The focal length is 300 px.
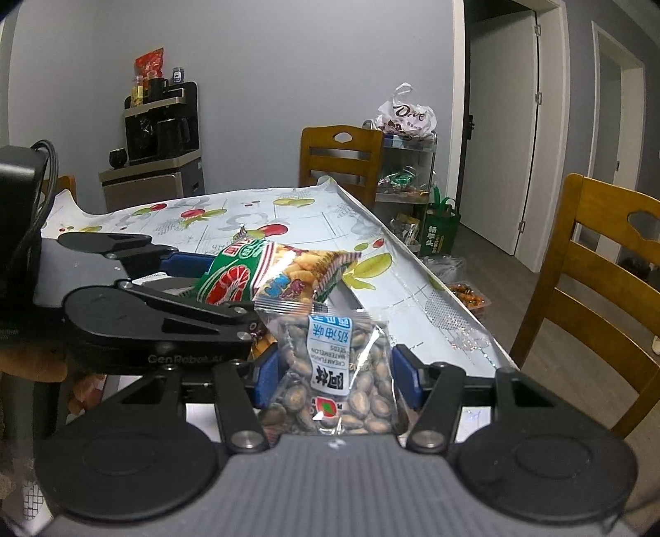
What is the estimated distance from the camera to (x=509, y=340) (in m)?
1.38

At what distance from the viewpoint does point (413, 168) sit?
1.44m

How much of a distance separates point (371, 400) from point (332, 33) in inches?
64.02

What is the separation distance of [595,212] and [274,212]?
26.16 inches

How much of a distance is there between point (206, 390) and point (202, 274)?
15.8cm

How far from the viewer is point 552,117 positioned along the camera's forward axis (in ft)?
5.10

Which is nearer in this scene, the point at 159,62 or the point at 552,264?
the point at 552,264

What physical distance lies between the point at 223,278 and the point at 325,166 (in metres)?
1.32

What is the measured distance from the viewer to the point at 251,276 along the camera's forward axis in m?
0.21

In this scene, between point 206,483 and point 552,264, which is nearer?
point 206,483

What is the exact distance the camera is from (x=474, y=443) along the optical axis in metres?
0.05

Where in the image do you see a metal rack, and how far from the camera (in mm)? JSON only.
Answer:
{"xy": [406, 174], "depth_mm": 1429}

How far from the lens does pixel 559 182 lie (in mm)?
1693

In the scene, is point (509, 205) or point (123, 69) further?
point (509, 205)

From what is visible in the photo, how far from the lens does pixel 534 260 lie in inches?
80.54

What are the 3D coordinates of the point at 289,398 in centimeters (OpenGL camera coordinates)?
(-1.9, -4.9, -11.5)

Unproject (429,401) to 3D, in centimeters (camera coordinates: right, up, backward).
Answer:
(2.4, -3.2, -7.2)

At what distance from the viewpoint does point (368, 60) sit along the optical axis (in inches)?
49.35
